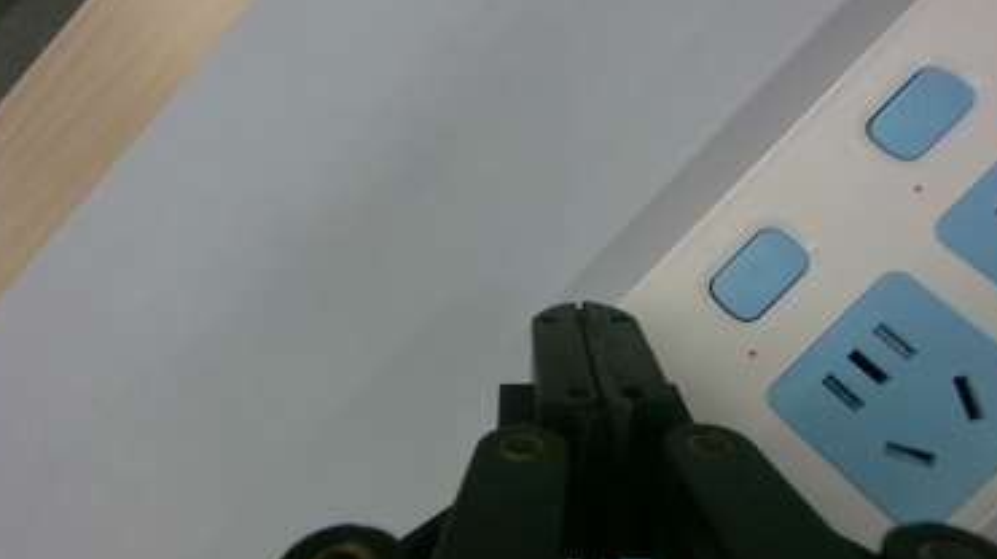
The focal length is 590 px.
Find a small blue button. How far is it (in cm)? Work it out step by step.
Pixel: (759, 272)
Edge pixels: (725, 307), (793, 239)
Apparent size = sqrt((793 - 725)**2 + (307 - 239)**2) = 96 px
True size ~ 1.8 cm
Distance from the camera = focal length * true size / apparent size = 590 * 1.8 / 96 = 11.1 cm
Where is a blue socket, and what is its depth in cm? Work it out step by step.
Pixel: (915, 393)
Edge pixels: (841, 472), (980, 333)
Apparent size = sqrt((980 - 841)**2 + (472 - 333)**2) = 197 px
True size ~ 3.4 cm
Distance from the camera = focal length * true size / apparent size = 590 * 3.4 / 197 = 10.2 cm
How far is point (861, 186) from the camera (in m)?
0.109
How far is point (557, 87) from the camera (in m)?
0.161
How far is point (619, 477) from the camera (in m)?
0.078
